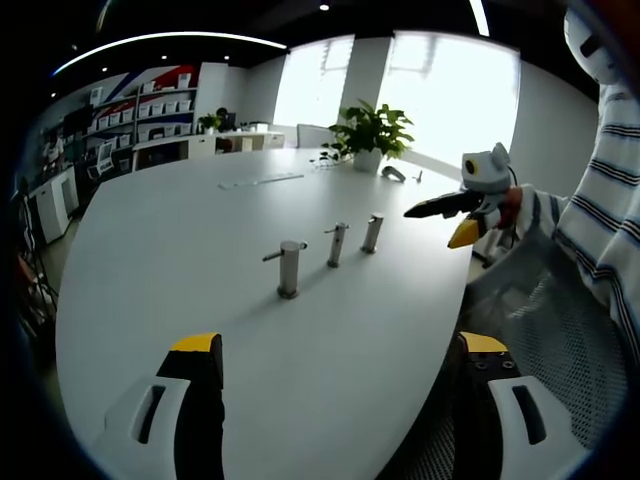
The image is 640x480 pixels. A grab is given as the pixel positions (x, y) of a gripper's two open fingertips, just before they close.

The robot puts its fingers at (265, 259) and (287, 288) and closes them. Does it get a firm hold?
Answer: Yes

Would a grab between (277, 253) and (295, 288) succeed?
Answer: Yes

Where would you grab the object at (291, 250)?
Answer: [[263, 262], [308, 283]]

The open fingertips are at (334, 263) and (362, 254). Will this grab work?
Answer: No

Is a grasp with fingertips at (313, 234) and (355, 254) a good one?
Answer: Yes

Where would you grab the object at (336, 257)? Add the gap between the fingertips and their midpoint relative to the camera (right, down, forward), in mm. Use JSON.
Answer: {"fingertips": [[312, 250], [355, 240]], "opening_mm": 72, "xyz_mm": [-1, 0, 284]}

